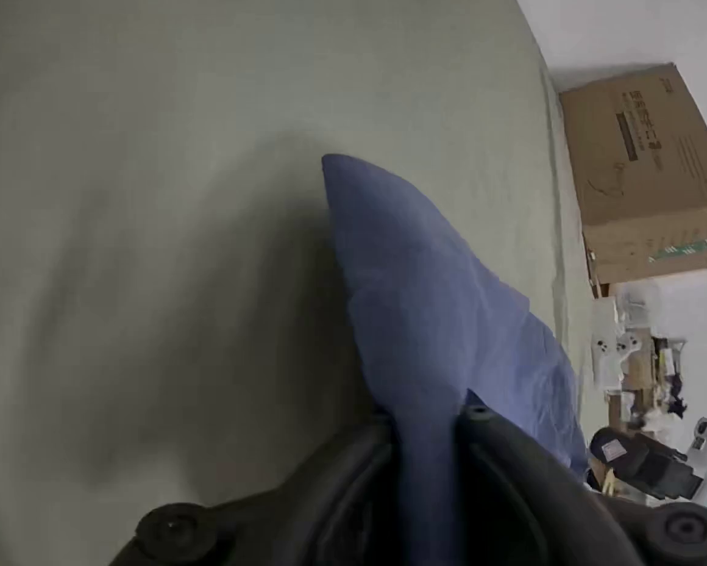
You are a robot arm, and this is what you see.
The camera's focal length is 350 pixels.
Is pixel column 670, row 146 further away from the camera than pixel column 186, row 116? yes
depth from camera for pixel column 217, row 307 ~10.9cm
Say the depth of pixel column 342, row 60. ~15.9cm
Tell me the distance between pixel column 630, row 416 and pixel column 670, row 146. ~147.3cm
Is pixel column 498, row 245 further back in the scene than pixel column 630, row 416? no
Is pixel column 231, row 378 less than 16cm from the camera? yes
What's the as-the-crow-flies distance from pixel column 342, row 60 to pixel column 186, row 116? ~9.7cm
